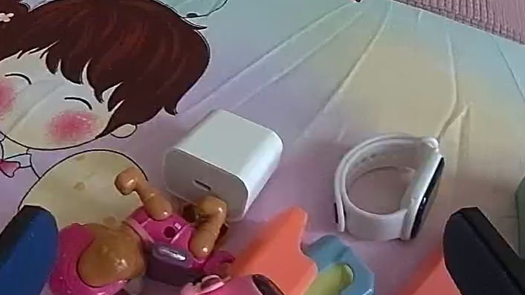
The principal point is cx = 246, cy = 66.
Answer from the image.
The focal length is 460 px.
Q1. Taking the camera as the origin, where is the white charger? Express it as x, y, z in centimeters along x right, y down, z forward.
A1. [-0.9, 3.3, 19.6]

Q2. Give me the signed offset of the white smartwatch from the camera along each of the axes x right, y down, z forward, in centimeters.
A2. [8.5, 3.7, 21.6]

